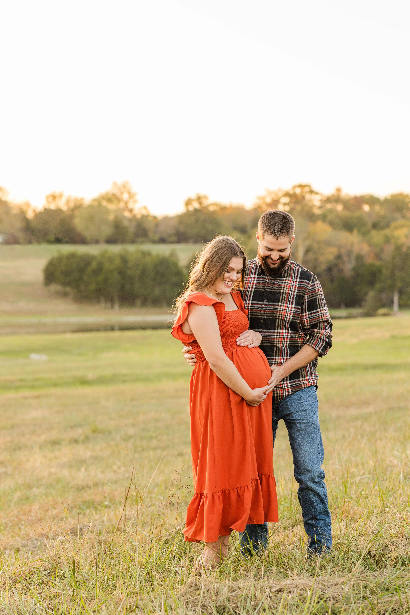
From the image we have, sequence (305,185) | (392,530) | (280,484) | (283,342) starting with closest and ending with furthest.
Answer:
1. (392,530)
2. (283,342)
3. (280,484)
4. (305,185)

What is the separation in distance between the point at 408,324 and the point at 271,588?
27856mm

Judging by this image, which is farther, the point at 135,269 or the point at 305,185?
the point at 305,185

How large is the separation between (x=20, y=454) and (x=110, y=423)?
2.15 meters

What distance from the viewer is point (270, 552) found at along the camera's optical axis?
2549mm

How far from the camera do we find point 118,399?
11.5m

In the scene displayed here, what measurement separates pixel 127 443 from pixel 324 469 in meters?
3.91

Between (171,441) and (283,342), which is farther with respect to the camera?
(171,441)

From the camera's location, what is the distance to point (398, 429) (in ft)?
22.5

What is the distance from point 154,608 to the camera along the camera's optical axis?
2.05 meters

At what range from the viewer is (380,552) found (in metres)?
2.39

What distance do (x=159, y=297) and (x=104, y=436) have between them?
5081 cm

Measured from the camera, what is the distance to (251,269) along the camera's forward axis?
3170 millimetres

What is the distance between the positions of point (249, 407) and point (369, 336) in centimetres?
2374

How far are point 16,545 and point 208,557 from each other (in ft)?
5.30

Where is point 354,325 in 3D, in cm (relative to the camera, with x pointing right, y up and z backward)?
(951, -116, -2995)

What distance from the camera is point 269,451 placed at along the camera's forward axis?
2779 mm

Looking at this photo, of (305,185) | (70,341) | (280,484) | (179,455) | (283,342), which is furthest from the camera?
(305,185)

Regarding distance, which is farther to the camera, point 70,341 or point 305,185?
point 305,185

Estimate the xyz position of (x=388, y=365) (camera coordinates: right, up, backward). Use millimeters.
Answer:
(6221, -1952, -15898)

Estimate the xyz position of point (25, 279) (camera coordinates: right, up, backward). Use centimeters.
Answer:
(-2435, 376, -6356)

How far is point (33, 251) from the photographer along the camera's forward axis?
79.9 m

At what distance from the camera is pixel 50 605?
7.20ft
